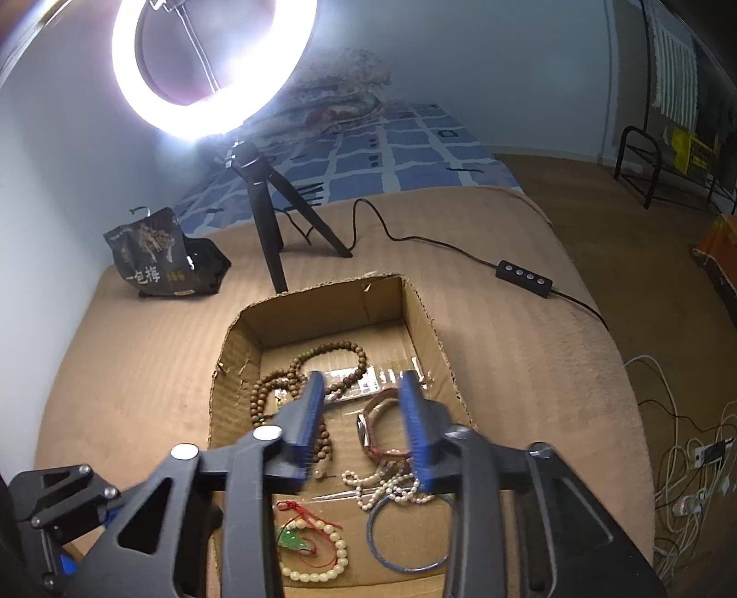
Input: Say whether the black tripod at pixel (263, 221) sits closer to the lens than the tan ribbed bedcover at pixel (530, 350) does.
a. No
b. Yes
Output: a
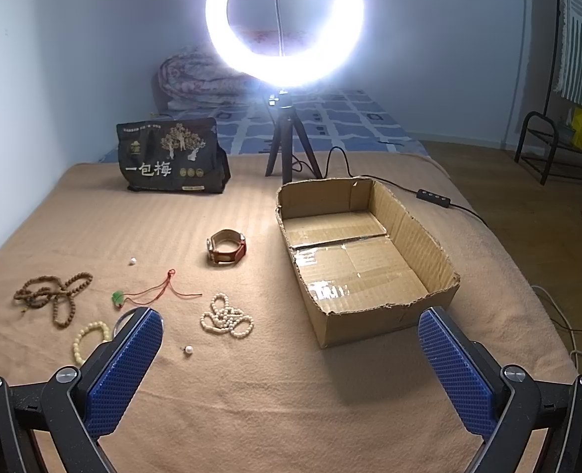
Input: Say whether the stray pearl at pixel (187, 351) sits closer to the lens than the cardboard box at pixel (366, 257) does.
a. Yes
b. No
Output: a
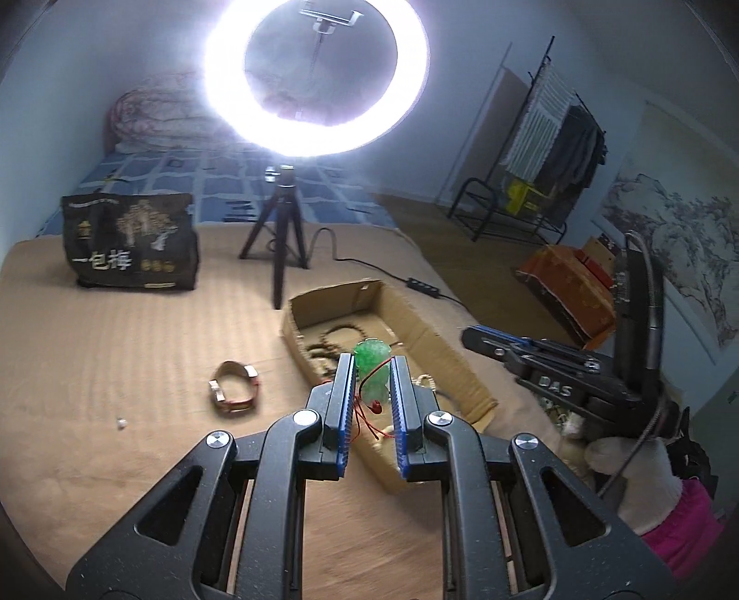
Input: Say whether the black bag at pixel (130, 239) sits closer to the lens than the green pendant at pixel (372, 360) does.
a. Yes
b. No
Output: b
